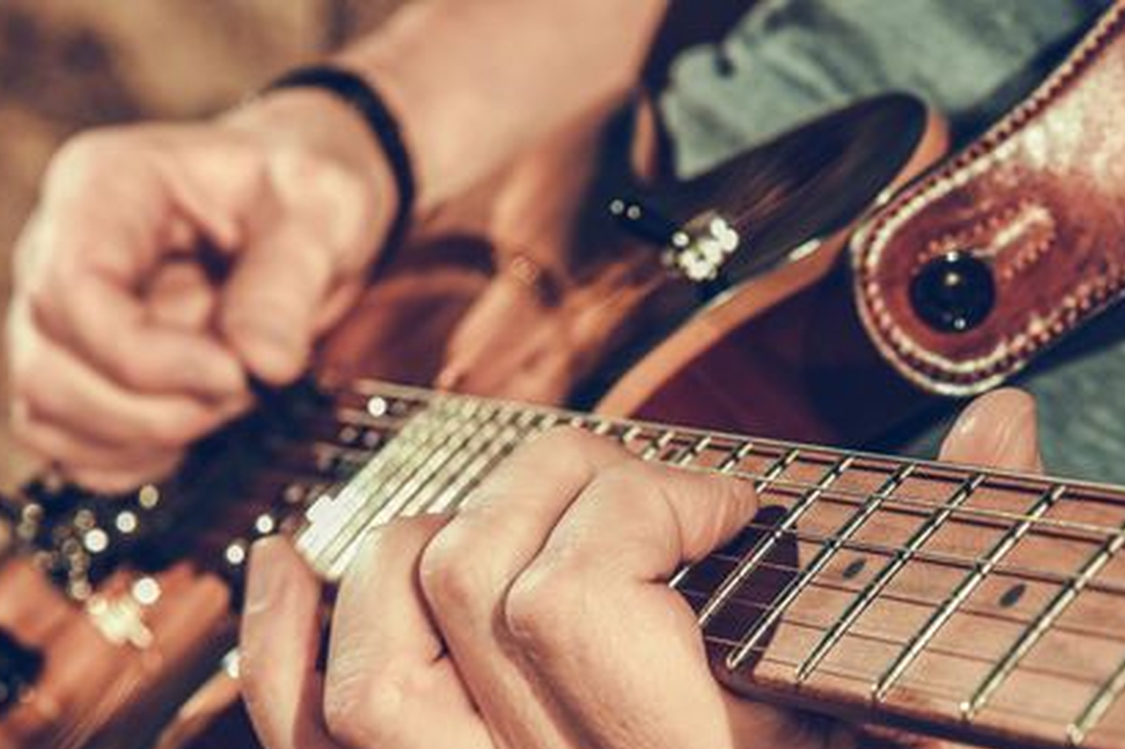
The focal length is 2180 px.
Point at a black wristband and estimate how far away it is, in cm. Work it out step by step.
Location: (377, 127)
Endpoints: (322, 64), (412, 212)
Size in the image = √((412 − 322)² + (212 − 64)²) = 173 px
Actual size ≈ 4.9 cm
Distance from the camera = focal length × actual size ÷ size in the image = 2180 × 4.9 ÷ 173 = 61.7 cm
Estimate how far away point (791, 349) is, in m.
0.469
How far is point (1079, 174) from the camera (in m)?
0.455
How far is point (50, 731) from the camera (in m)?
0.545
